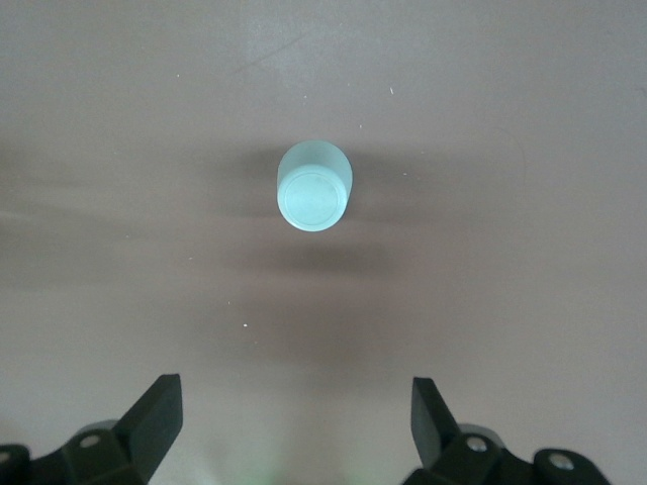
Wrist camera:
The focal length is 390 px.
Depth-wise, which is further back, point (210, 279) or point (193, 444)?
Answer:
It would be point (193, 444).
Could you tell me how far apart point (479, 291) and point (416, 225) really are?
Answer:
Looks like 0.110 metres.
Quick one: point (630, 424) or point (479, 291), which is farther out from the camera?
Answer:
Point (630, 424), it's more distant.
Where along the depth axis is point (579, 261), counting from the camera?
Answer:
The camera is 0.422 metres from point (579, 261).
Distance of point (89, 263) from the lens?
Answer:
Maybe 0.426 metres.
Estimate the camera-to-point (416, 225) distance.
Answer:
The camera is 0.409 metres from point (416, 225).
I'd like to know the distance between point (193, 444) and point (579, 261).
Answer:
Estimated: 0.532 metres.
